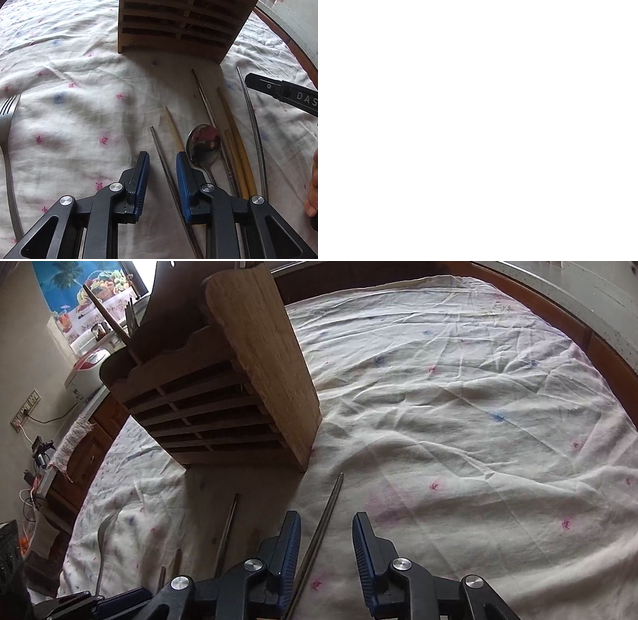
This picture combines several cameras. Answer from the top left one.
Input: What is the depth value of the slatted wooden utensil holder seen at column 182, row 12?
Output: approx. 0.140 metres
Input: What is the depth value of the spoon seen at column 202, row 142?
Output: approx. 0.128 metres
Input: What is the depth value of the spot at pixel column 44, row 125?
Output: approx. 0.120 metres
